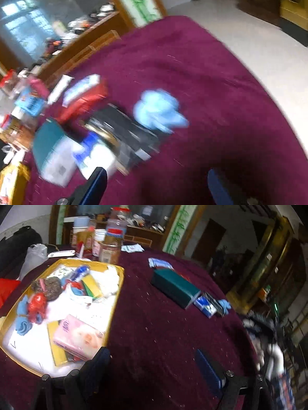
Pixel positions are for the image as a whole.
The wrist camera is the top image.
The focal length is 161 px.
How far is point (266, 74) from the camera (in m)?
1.05
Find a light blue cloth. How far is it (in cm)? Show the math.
Pixel: (158, 112)
Endpoints: (151, 129), (173, 96)
Span in pixels = sqrt((173 - 151)**2 + (129 - 96)**2) = 40 px
Physical span ~ 4.7 cm
Depth = focal length * physical span / span in pixels = 161 * 4.7 / 40 = 18.9 cm
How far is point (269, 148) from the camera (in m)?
0.13
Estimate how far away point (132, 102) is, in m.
0.28
